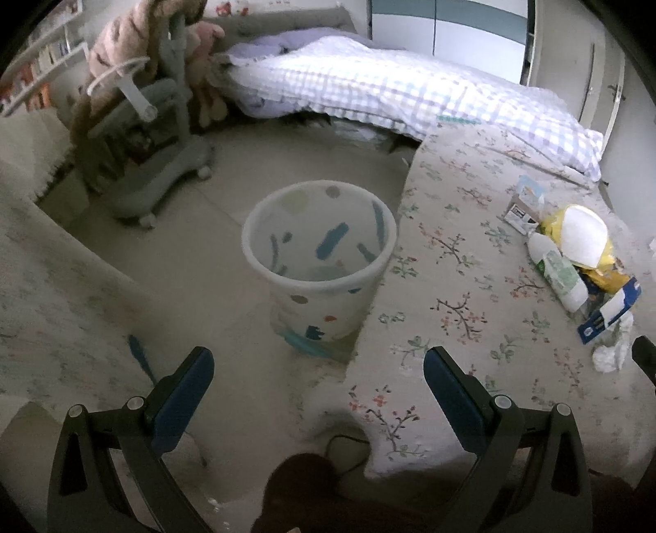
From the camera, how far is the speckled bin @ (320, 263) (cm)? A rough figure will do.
Roughly 46 centimeters from the viewpoint.
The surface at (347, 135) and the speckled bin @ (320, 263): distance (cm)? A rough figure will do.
I'd say 80 centimeters.
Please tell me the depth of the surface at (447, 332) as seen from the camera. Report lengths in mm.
That's 198 millimeters.
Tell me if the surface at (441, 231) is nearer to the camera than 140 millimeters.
Nope.
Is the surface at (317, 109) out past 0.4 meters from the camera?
Yep.
